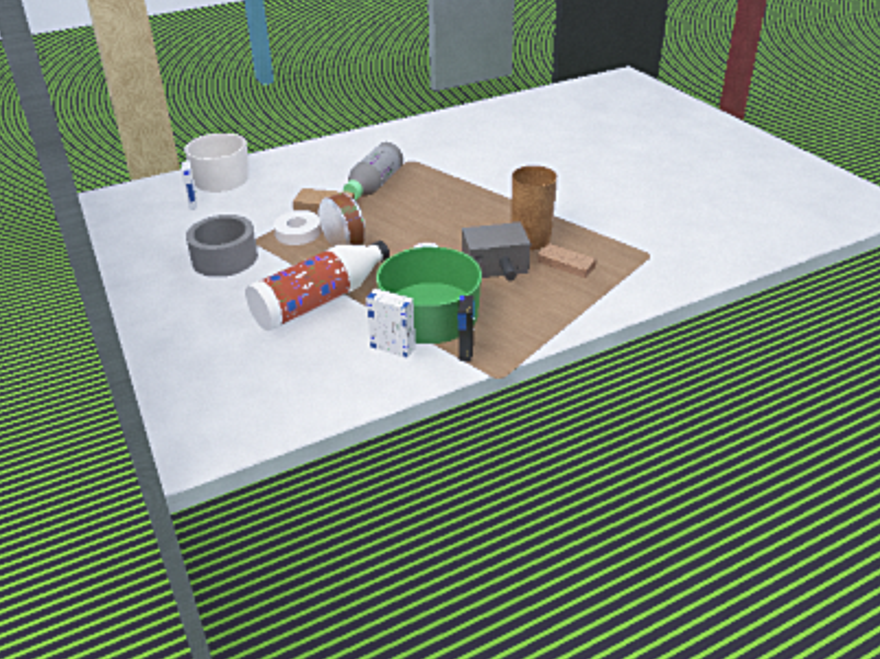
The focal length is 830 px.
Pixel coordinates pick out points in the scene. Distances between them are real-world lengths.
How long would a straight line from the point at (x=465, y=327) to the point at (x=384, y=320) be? Approx. 10.0 cm
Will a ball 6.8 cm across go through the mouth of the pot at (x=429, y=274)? Yes
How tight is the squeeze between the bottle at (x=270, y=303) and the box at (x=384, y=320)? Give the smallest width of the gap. Approx. 8.7 cm
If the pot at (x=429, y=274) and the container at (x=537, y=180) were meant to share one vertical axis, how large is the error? Approx. 23.5 cm
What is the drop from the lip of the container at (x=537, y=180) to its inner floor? Approx. 10.5 cm
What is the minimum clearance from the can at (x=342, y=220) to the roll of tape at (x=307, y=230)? Approx. 1.4 cm
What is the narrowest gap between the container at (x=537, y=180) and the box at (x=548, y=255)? Approx. 1.1 cm
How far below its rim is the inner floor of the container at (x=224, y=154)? Approx. 6.1 cm
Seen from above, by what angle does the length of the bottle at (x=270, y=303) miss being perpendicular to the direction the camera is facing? Approx. 41°
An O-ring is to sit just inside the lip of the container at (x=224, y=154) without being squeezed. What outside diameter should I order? Approx. 9.5 cm
